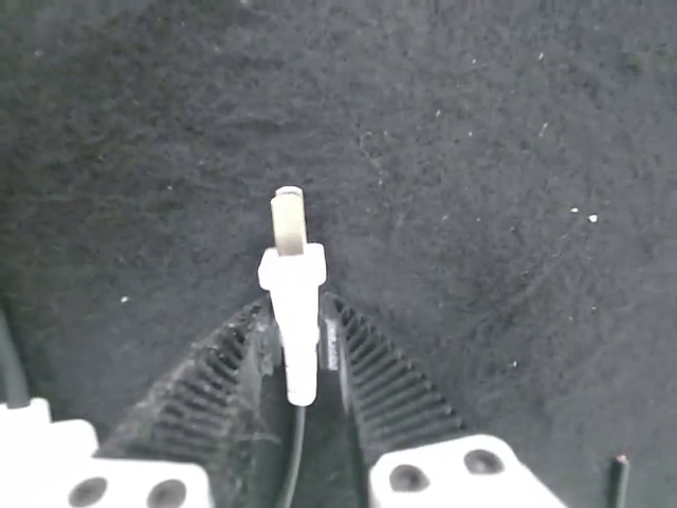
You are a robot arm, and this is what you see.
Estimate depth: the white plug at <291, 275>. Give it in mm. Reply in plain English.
The white plug at <291, 275> sits 112 millimetres from the camera.
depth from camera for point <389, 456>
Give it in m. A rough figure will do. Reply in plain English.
From the lens, point <389, 456> is about 0.08 metres away.
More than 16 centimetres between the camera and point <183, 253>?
No.
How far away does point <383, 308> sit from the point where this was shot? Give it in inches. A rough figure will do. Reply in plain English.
The depth of point <383, 308> is 5 inches.
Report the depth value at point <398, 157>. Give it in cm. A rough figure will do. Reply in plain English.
From where the picture was taken, point <398, 157> is about 12 centimetres away.
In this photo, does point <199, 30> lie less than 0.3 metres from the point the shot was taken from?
Yes.
